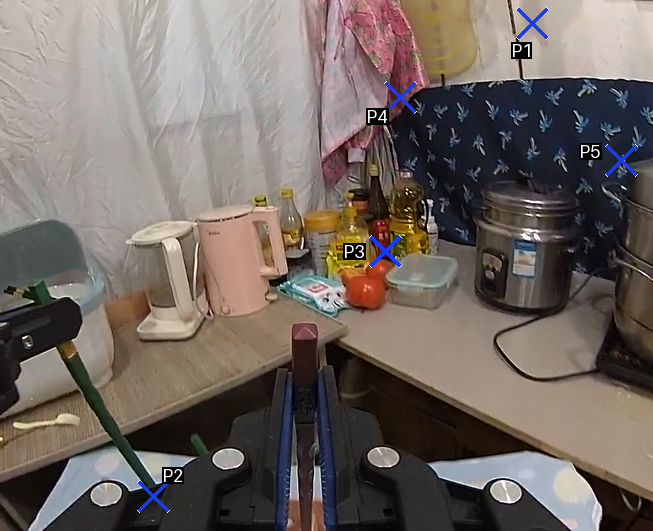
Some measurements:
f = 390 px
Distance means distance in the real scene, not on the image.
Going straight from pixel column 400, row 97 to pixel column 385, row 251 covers 52.0cm.
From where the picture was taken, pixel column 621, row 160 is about 74.1cm away.
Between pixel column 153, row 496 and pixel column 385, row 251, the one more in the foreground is pixel column 153, row 496.
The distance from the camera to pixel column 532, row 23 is 86.4cm.
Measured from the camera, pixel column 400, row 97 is 119.7cm away.
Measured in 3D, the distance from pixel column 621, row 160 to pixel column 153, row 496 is 105.9cm.
